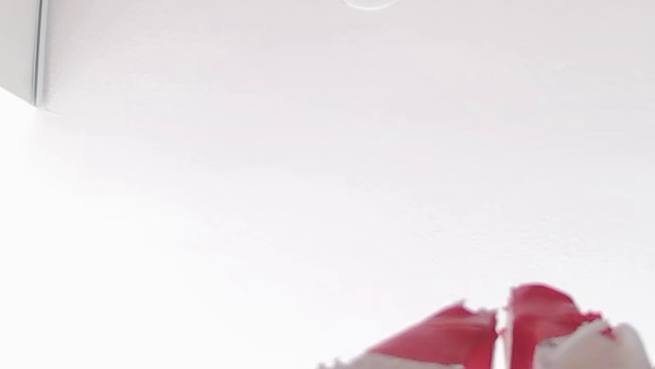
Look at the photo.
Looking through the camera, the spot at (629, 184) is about 1.31 m away.
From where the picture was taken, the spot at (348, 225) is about 1.37 m away.
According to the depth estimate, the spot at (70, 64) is 1.48 m from the camera.
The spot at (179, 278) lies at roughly 1.40 m from the camera.
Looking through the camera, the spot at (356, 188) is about 1.37 m away.
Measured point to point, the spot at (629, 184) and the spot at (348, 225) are 0.39 m apart.
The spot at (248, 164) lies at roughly 1.41 m from the camera.
